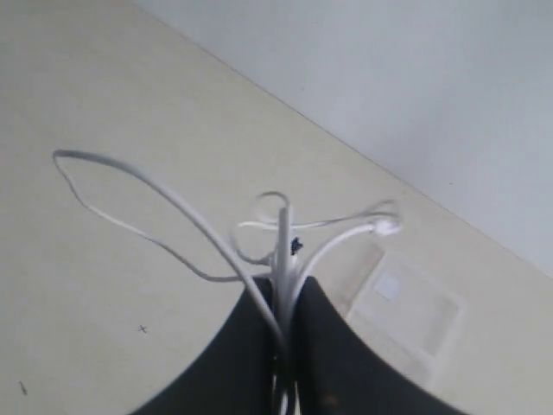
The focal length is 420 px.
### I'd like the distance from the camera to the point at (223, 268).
0.480m

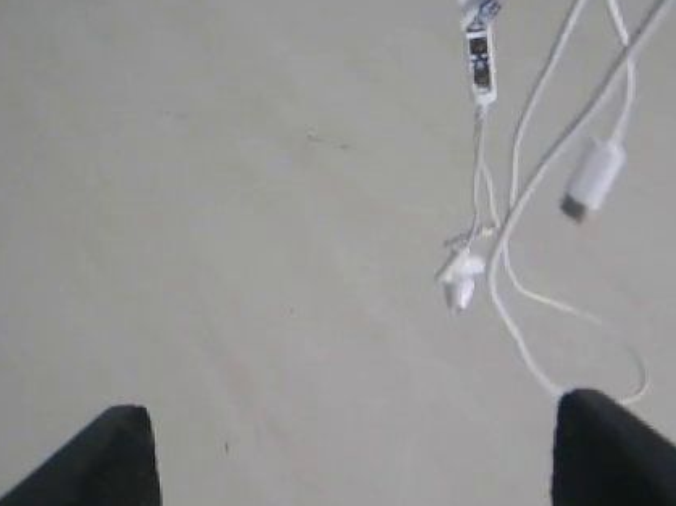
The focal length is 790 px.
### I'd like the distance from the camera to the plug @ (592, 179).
0.544m

